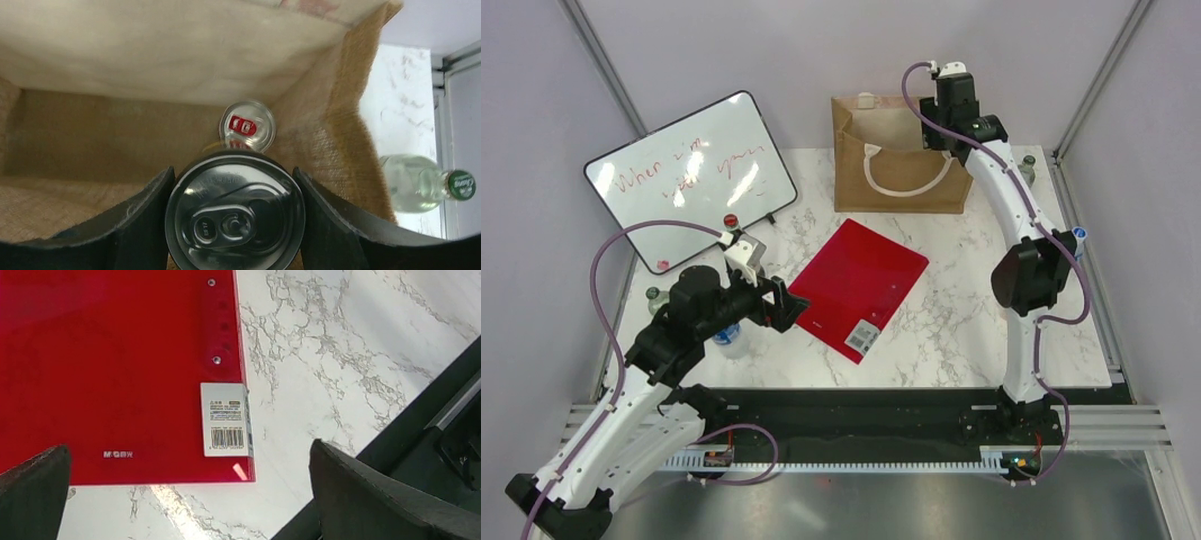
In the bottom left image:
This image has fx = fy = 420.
depth to the barcode sticker located at (225, 420): 0.390 m
lateral correction for the red folder located at (100, 326): Left
lateral gap to the barcode sticker located at (225, 420): 0.033 m right
the red folder located at (100, 326) distance from viewpoint: 0.389 m
